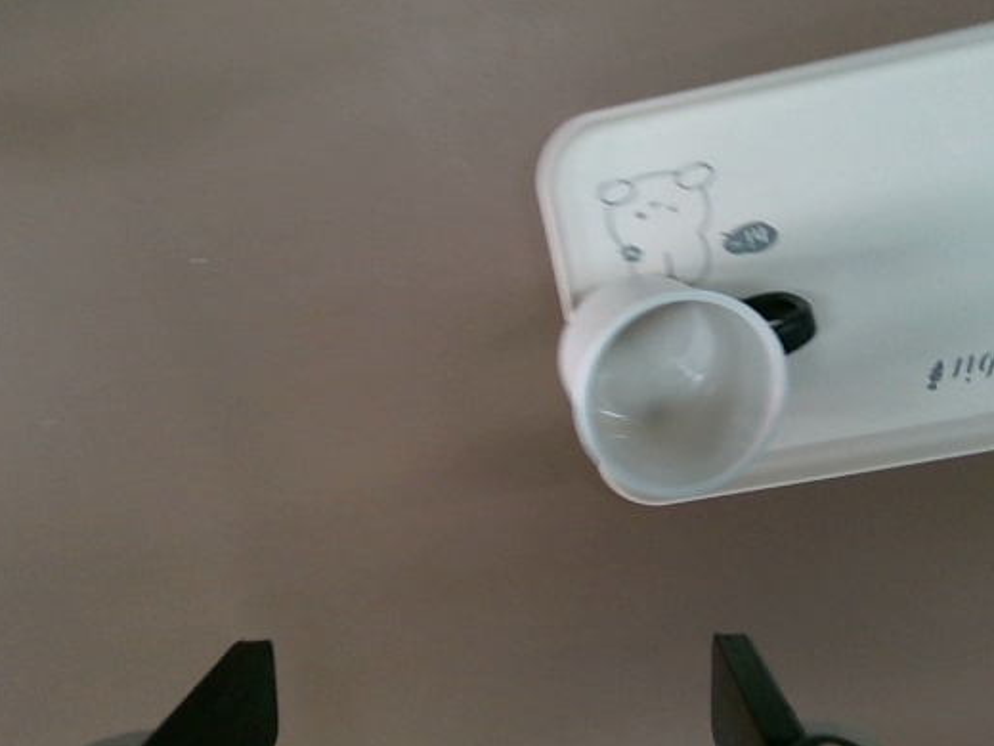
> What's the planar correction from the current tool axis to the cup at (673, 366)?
Right: 8.1 cm / up: 4.4 cm
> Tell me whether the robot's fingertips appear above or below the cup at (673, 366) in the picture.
Below
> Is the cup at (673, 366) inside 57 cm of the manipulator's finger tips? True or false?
True
